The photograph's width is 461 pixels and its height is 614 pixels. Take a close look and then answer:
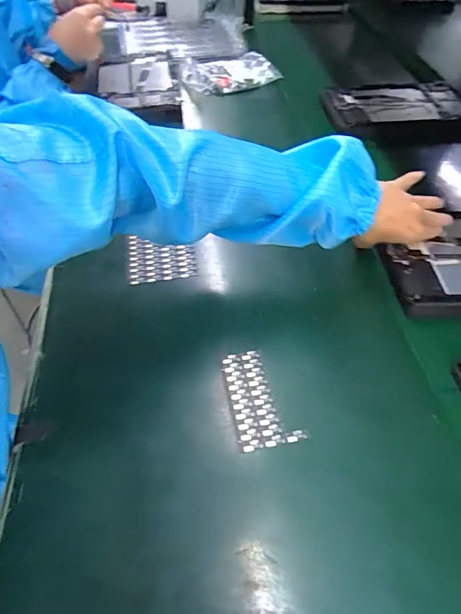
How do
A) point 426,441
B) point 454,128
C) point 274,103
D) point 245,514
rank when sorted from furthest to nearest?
point 274,103
point 454,128
point 426,441
point 245,514

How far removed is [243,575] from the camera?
11.92 inches

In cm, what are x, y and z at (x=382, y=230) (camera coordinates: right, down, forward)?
(16.1, -8.1, 43.2)

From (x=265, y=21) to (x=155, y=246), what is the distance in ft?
3.258

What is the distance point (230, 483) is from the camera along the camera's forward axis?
1.118 feet

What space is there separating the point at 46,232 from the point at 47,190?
0.027 meters

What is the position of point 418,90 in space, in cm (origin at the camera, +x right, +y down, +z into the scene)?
(34.6, -39.8, 75.2)

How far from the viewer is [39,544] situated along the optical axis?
325 mm

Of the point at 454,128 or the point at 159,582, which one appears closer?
the point at 159,582

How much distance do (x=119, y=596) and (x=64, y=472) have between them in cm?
10.7

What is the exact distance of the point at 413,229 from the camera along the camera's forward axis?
436mm

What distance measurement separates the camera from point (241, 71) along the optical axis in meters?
0.814

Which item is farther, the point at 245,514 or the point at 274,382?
the point at 274,382

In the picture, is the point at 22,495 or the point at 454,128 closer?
the point at 22,495

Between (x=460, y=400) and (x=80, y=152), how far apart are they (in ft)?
1.289

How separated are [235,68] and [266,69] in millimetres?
65

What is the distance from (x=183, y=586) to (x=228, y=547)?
0.041 m

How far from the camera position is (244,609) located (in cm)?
29.0

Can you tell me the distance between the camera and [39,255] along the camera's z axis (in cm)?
27.5

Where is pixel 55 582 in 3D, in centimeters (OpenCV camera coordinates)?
(-13.4, 21.2, 31.4)

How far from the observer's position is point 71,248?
0.939 ft

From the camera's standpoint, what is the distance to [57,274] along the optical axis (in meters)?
0.498

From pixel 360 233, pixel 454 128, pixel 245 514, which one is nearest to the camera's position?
pixel 245 514
